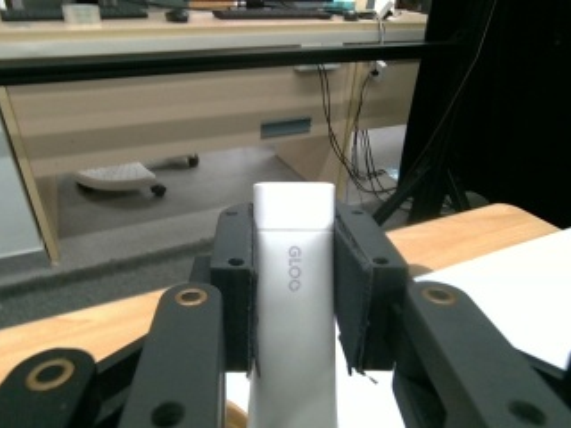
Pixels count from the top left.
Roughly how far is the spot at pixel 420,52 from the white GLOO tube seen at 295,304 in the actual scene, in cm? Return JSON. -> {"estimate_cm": 124.2}
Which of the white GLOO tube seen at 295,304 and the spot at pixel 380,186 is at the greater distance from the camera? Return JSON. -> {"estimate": "spot at pixel 380,186"}
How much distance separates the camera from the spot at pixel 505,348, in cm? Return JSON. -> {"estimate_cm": 6.0}
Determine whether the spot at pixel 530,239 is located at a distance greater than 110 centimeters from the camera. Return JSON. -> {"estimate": false}
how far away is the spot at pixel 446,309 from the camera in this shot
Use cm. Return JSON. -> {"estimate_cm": 6.9}
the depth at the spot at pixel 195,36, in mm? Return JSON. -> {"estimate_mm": 1149}
